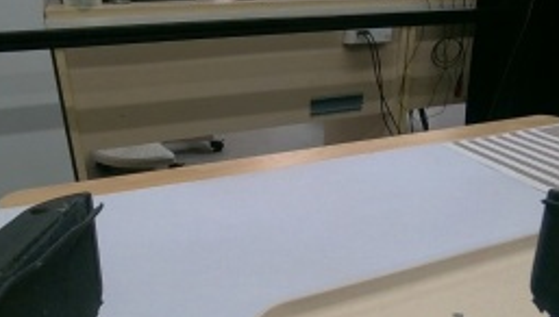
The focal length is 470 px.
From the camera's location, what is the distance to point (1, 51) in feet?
3.185

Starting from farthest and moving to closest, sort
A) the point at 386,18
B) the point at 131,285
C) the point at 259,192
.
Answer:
the point at 386,18 → the point at 259,192 → the point at 131,285

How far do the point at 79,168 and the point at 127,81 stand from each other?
0.293 metres

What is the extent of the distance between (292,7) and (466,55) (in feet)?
2.377

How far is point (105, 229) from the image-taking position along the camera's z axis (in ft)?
1.279

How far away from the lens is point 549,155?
1.790 ft

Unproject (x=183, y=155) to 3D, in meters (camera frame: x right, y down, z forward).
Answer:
(-0.413, -0.012, 2.020)

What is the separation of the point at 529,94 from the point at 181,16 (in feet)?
3.453

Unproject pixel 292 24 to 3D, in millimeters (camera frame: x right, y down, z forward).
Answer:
(33, -358, 1291)

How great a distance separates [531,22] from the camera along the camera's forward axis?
55.16 inches

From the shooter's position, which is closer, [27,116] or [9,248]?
[9,248]

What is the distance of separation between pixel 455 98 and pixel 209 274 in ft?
5.516

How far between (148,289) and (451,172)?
1.105 ft

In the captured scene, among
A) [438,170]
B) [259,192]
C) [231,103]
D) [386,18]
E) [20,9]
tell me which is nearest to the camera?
[259,192]

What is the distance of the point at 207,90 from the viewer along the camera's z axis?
1.456m

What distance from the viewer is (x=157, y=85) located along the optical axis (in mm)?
1397

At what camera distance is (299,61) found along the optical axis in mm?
1540

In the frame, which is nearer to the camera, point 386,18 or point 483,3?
point 386,18

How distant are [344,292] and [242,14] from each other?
1.188m

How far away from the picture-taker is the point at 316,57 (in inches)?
61.37

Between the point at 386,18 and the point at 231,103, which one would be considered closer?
the point at 386,18

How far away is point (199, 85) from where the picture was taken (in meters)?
1.442

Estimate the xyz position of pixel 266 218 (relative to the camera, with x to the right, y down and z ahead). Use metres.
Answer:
(-0.012, 0.052, 0.407)
